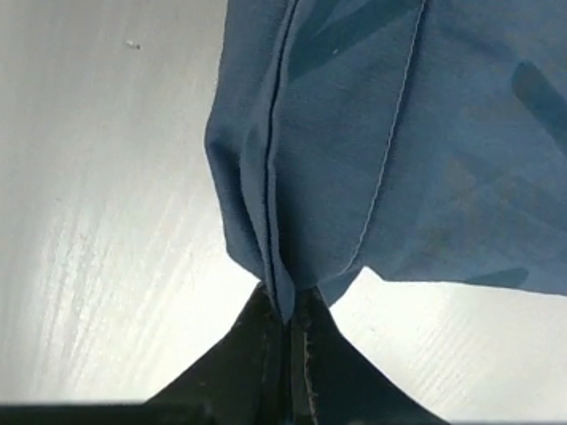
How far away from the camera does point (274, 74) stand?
15.8 cm

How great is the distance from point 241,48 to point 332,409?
10.9cm

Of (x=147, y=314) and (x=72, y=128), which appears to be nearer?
(x=72, y=128)

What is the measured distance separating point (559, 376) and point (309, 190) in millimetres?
179

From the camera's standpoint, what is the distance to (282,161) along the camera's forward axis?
0.535 feet

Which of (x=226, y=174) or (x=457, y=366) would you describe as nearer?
(x=226, y=174)

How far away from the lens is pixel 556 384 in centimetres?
28.1

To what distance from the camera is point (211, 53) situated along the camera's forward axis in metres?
0.169

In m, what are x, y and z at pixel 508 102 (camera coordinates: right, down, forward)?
(0.065, -0.032, 0.178)

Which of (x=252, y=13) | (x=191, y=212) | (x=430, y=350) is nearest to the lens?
(x=252, y=13)

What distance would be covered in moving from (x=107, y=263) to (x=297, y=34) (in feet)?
0.355

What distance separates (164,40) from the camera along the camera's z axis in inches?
6.52

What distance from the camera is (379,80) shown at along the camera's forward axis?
0.168m

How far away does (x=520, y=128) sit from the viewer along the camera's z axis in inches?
7.23

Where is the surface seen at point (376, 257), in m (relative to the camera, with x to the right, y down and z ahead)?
(0.031, 0.015, 0.207)

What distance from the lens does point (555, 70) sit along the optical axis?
17.4cm

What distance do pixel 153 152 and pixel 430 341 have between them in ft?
0.456

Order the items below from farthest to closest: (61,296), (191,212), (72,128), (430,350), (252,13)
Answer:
1. (430,350)
2. (61,296)
3. (191,212)
4. (72,128)
5. (252,13)

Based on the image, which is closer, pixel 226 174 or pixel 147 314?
pixel 226 174

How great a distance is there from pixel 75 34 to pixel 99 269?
86 mm

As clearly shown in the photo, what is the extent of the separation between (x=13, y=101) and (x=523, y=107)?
0.477ft

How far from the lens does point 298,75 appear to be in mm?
161

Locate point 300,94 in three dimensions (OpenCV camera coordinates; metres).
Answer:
(0.004, -0.031, 0.163)
